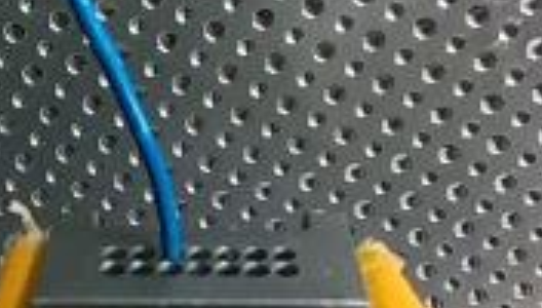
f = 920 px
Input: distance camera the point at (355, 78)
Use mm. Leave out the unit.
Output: 382
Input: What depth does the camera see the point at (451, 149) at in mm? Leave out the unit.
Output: 404
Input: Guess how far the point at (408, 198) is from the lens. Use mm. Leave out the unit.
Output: 417
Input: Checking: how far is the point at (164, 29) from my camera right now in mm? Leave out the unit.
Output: 370
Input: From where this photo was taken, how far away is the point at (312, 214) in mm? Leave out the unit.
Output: 418
